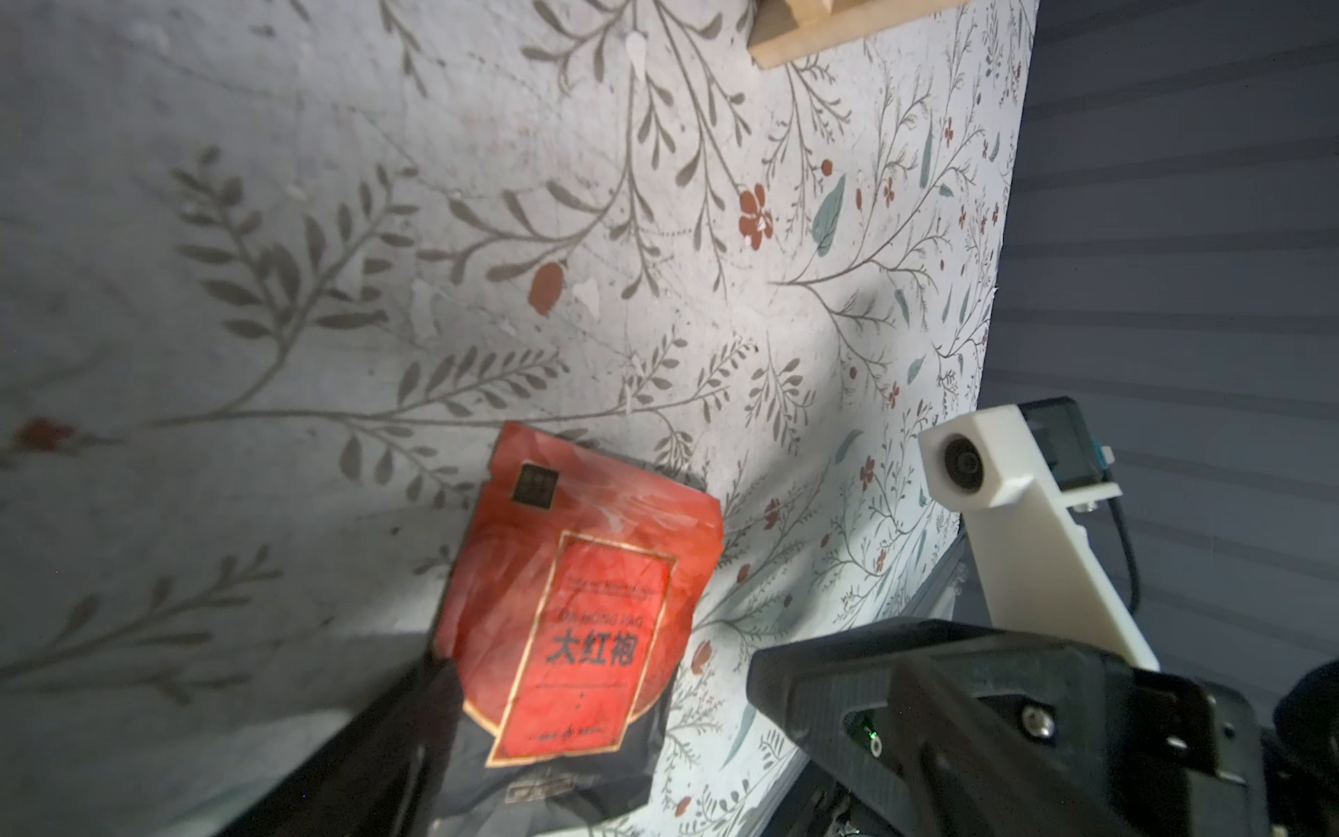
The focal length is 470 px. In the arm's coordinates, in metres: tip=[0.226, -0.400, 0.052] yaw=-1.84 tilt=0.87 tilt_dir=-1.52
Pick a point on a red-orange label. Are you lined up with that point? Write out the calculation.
Red-orange label: at (597, 623)
Where the gripper would land if it went straight down: (575, 617)
Offset right in the picture ≈ 0.006 m
Offset up in the picture ≈ -0.004 m
Picture right, in the arm's axes = (cos(yaw), sin(yaw)) = (cos(-1.84), sin(-1.84)) = (-0.266, -0.964)
Picture up, in the arm's axes = (-sin(yaw), cos(yaw)) = (0.964, -0.266)
Move = offset right · picture right + offset up · picture up = 0.006 · (-0.266, -0.964) + (-0.004) · (0.964, -0.266) = (-0.005, -0.005) m
Goal = tip + move = (0.226, -0.400) + (-0.005, -0.005) = (0.221, -0.405) m
Length of the move = √((-0.005)² + (-0.005)²) = 0.007 m
Lined up (within 0.02 m)? 0.007 < 0.02, so yes
